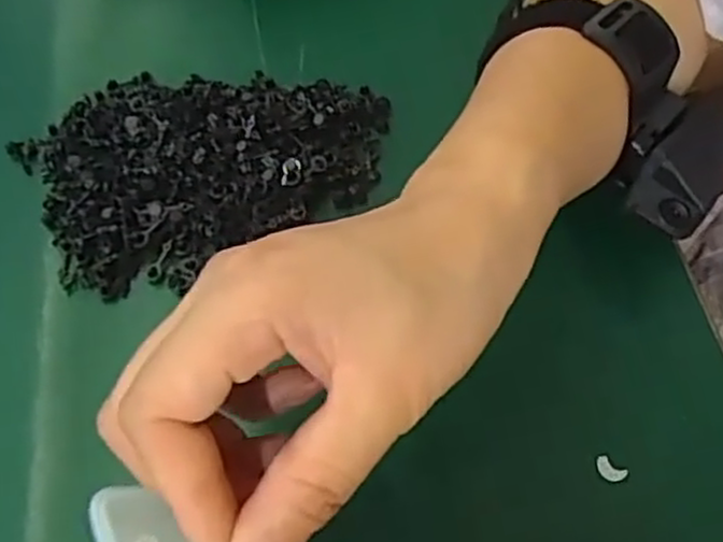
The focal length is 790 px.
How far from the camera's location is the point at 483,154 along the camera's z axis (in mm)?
233

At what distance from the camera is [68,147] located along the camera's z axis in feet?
1.098

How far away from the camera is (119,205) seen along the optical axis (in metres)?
0.318

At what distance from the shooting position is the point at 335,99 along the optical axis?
13.67 inches

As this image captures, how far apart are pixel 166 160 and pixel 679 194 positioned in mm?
199

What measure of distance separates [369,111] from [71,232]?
13.1cm

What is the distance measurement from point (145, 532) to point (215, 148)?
16.7 centimetres

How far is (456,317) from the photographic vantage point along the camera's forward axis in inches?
8.05

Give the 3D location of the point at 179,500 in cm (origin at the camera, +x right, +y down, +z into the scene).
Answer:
(-4.2, 5.2, 19.5)

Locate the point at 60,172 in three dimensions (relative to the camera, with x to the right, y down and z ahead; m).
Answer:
(-0.121, -0.041, 0.330)

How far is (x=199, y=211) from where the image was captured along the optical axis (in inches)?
12.52

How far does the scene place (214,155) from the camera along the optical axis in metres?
0.328

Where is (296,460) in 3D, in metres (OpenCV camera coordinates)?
(-0.015, 0.045, 0.200)

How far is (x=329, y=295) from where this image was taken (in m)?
0.194

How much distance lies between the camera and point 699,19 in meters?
0.292

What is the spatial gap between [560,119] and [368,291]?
0.097m
